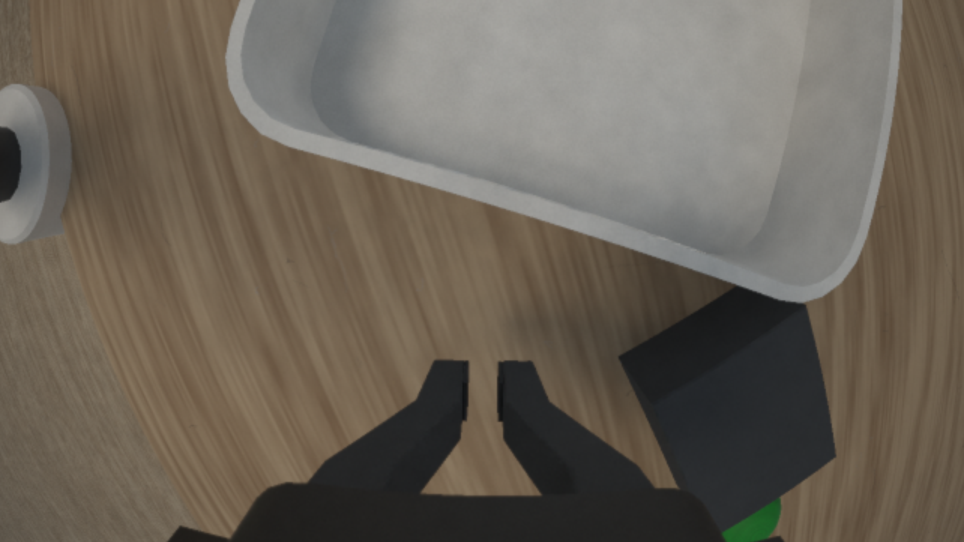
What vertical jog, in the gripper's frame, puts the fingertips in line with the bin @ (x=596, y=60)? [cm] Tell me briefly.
A correction of 10.8 cm up.
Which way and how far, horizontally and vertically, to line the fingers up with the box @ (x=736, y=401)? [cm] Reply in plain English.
9.4 cm to the right and 1.6 cm down in the gripper's own frame.
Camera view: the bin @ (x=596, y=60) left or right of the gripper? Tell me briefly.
The bin @ (x=596, y=60)? right.
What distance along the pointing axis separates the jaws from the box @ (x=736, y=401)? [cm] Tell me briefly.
Still 0.6 cm.
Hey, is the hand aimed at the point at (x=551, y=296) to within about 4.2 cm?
Yes
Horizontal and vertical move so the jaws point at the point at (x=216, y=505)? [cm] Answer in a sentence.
Correction is 15.0 cm to the left and 11.6 cm down.
